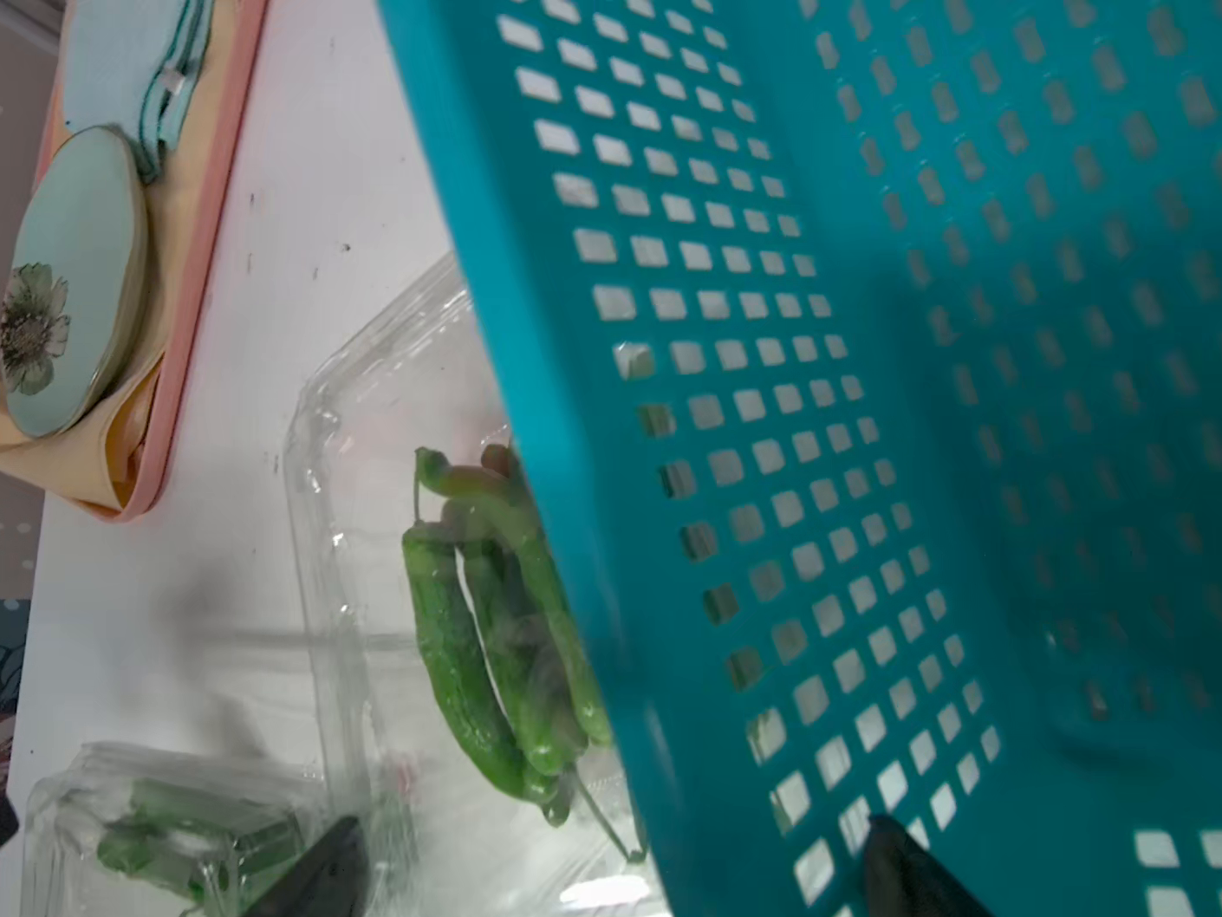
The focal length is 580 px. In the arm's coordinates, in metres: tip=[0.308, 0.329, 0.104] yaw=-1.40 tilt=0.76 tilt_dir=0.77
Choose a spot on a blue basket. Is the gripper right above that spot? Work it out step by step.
Blue basket: pixel (963, 305)
Going straight down, the gripper lands at: (762, 738)
Offset right in the image ≈ 0.058 m
Offset up in the image ≈ 0.108 m
Image right, in the arm's axes = (cos(yaw), sin(yaw)) = (cos(-1.40), sin(-1.40)) = (0.170, -0.985)
Image up, in the arm's axes = (-sin(yaw), cos(yaw)) = (0.985, 0.170)
Move = offset right × image right + offset up × image up = 0.058 × (0.170, -0.985) + 0.108 × (0.985, 0.170) = (0.116, -0.039) m
Target = tip + move = (0.308, 0.329) + (0.116, -0.039) = (0.424, 0.290) m
Length of the move = √(0.116² + (-0.039)²) = 0.122 m
Lined up (within 0.02 m)? 0.122 ≥ 0.02, so no
